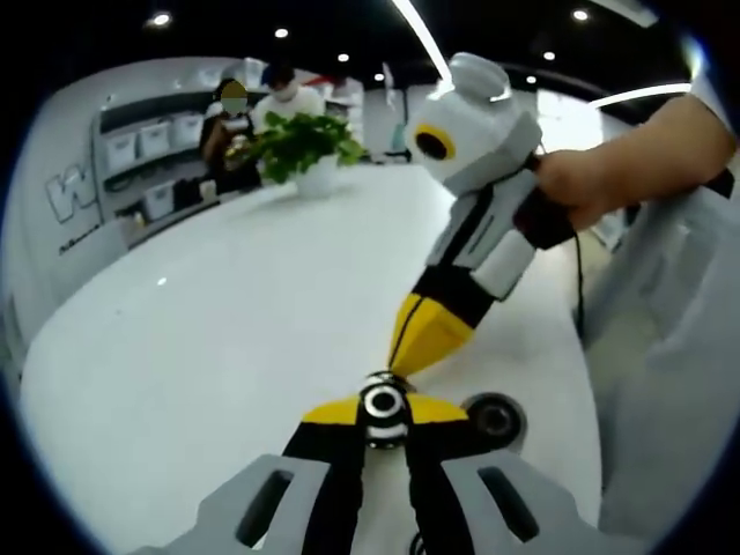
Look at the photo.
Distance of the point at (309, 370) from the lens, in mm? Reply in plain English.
The distance between the lens and the point at (309, 370) is 165 millimetres.
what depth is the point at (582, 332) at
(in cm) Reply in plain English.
Measured from the camera, the point at (582, 332) is 17.5 centimetres away.
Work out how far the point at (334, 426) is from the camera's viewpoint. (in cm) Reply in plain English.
The camera is separated from the point at (334, 426) by 7.7 centimetres.
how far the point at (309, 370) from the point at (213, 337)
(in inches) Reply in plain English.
The point at (309, 370) and the point at (213, 337) sit about 4.5 inches from each other.
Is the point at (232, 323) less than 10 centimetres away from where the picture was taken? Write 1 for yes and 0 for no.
0
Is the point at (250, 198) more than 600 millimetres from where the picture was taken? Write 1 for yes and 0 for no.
1
